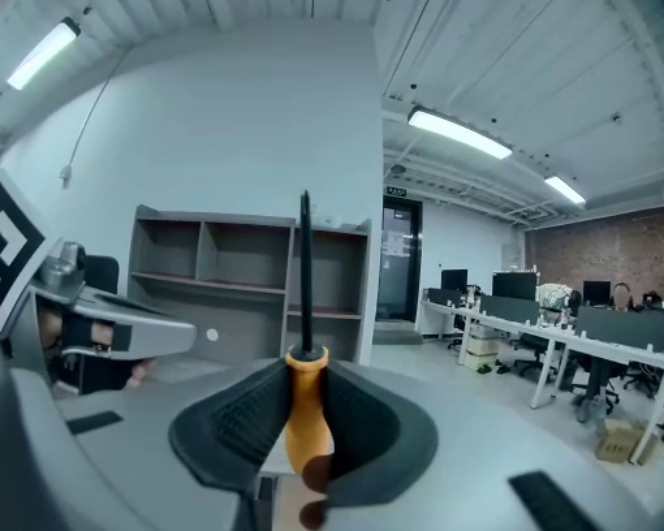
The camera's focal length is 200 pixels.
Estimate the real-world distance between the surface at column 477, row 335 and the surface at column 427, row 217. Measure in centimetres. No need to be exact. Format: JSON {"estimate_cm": 229}
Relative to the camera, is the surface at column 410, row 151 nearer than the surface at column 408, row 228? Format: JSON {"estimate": true}
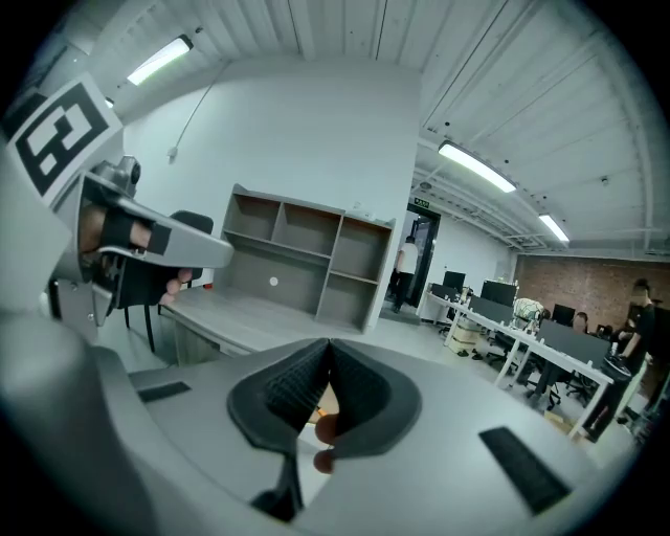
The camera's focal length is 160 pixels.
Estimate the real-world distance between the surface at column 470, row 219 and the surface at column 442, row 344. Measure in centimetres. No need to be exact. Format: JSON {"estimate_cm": 292}
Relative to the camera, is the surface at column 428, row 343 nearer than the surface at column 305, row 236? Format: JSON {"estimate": false}
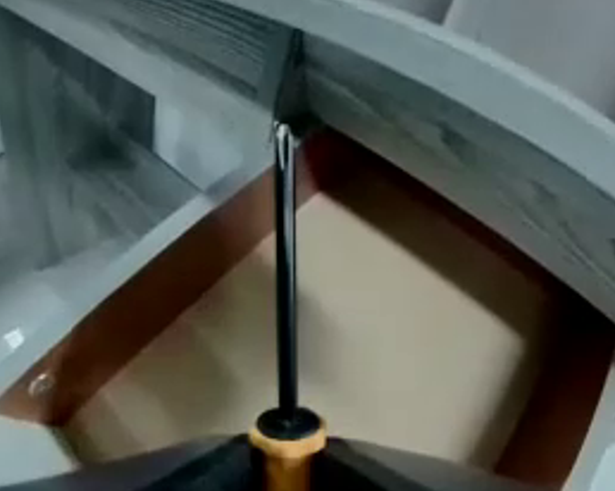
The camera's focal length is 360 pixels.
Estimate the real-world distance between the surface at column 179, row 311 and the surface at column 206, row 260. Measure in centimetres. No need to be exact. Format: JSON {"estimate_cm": 3}
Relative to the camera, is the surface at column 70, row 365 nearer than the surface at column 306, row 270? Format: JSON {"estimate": true}
